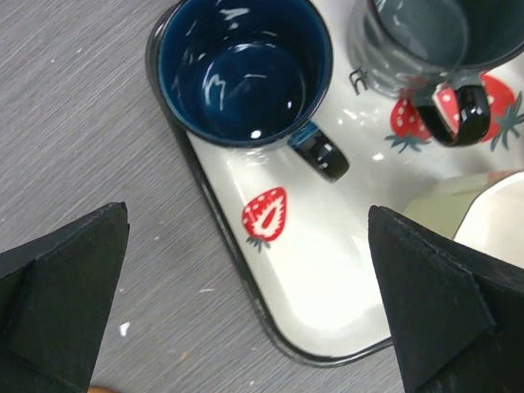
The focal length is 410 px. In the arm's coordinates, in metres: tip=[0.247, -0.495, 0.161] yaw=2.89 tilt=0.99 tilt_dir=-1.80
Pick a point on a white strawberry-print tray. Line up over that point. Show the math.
White strawberry-print tray: pixel (290, 215)
Going straight down, the gripper lands at: (257, 216)
Gap right in the picture ≈ 0.024 m
Gap up in the picture ≈ 0.001 m
Picture right, in the arm's axes = (cos(yaw), sin(yaw)) = (cos(2.89), sin(2.89)) = (-0.969, 0.249)
Picture up, in the arm's axes = (-sin(yaw), cos(yaw)) = (-0.249, -0.969)
Move = gap right · picture right + gap up · picture up = 0.024 · (-0.969, 0.249) + 0.001 · (-0.249, -0.969) = (-0.024, 0.005) m
Target = tip + move = (0.247, -0.495) + (-0.024, 0.005) = (0.223, -0.490) m
Distance to move = √((-0.024)² + 0.005²) = 0.025 m
Lined up already (within 0.02 m)? 0.025 ≥ 0.02, so no
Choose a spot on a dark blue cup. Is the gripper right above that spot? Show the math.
Dark blue cup: pixel (243, 67)
Going straight down, the gripper lands at: (257, 216)
Gap right in the picture ≈ -0.009 m
Gap up in the picture ≈ 0.102 m
Picture right, in the arm's axes = (cos(yaw), sin(yaw)) = (cos(2.89), sin(2.89)) = (-0.969, 0.249)
Picture up, in the arm's axes = (-sin(yaw), cos(yaw)) = (-0.249, -0.969)
Move = gap right · picture right + gap up · picture up = -0.009 · (-0.969, 0.249) + 0.102 · (-0.249, -0.969) = (-0.017, -0.101) m
Target = tip + move = (0.247, -0.495) + (-0.017, -0.101) = (0.230, -0.596) m
Distance to move = √((-0.017)² + (-0.101)²) = 0.102 m
Lined up (within 0.02 m)? 0.102 ≥ 0.02, so no
